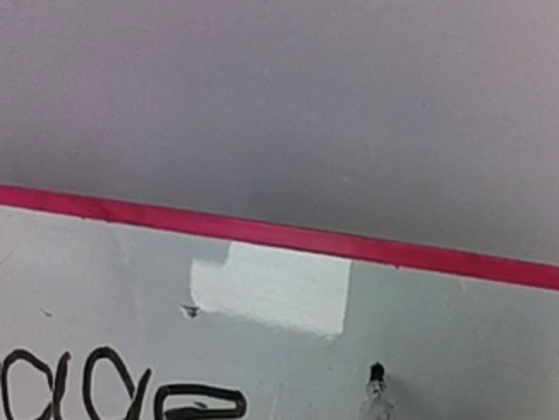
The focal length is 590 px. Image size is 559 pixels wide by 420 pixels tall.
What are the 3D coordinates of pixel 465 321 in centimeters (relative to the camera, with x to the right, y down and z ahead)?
(4.5, 2.7, 13.6)

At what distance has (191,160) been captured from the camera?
57.9 centimetres

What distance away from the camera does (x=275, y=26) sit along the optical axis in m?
0.47

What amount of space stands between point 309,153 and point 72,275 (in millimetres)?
380

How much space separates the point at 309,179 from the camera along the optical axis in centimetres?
53.2

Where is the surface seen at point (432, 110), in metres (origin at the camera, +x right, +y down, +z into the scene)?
(0.119, -0.080, 0.450)

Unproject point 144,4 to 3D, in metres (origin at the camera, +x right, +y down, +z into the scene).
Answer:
(-0.126, -0.187, 0.511)

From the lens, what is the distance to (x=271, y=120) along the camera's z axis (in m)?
0.52

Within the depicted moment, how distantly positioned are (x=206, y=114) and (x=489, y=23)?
26.7cm

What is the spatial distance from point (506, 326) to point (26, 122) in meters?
0.65

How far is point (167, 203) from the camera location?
0.63 metres

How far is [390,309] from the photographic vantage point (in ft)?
0.46

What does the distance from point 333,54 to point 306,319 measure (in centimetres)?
35.4

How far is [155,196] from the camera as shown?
2.054 ft

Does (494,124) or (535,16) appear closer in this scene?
(535,16)

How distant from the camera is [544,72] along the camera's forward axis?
15.54 inches

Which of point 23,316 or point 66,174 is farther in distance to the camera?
point 66,174

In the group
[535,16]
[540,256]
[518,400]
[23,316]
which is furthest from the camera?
[540,256]

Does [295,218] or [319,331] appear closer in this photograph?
[319,331]

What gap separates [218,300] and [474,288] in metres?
0.06

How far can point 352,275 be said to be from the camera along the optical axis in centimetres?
14.2

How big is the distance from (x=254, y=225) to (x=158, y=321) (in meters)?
0.04

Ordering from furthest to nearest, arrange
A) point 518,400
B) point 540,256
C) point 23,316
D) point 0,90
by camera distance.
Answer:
point 0,90 > point 540,256 > point 23,316 > point 518,400
